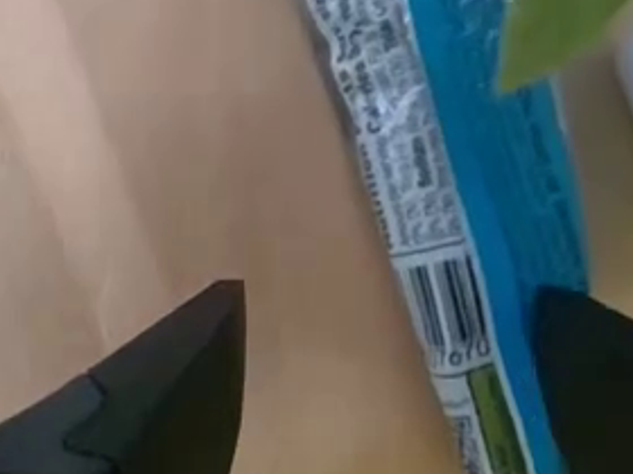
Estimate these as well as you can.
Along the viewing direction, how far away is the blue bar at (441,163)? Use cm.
9.9 centimeters
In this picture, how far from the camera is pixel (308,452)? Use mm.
126 millimeters
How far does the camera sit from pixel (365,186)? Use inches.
4.8 inches
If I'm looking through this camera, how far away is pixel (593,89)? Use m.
0.126 meters
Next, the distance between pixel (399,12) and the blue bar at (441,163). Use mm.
21 millimeters
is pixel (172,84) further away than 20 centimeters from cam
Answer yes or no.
No
